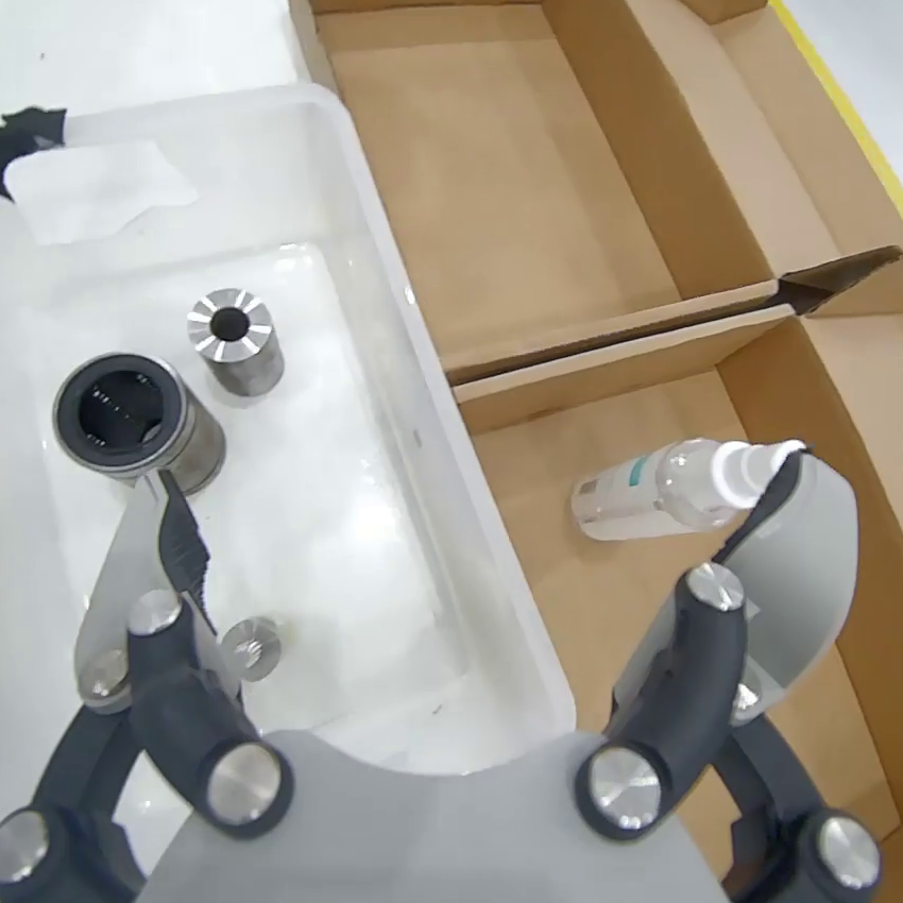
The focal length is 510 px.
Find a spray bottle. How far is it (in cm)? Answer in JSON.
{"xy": [644, 493], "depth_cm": 22.3}
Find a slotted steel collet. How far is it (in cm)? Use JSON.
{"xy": [233, 343], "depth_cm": 23.6}
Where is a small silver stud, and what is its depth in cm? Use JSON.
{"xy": [252, 643], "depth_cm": 20.8}
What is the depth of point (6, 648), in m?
0.227
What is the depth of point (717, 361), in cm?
32.7
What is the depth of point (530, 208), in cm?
34.7
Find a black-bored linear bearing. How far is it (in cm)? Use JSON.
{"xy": [136, 420], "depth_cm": 24.3}
